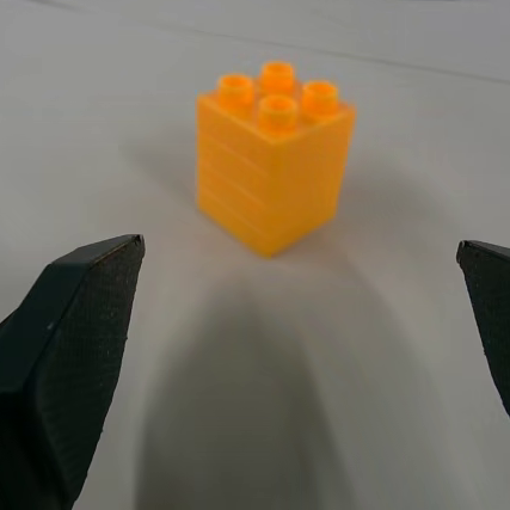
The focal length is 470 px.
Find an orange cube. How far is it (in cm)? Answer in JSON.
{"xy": [274, 157], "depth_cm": 12.0}
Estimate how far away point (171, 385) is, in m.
0.104
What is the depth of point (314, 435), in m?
0.098
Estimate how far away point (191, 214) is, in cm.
14.4
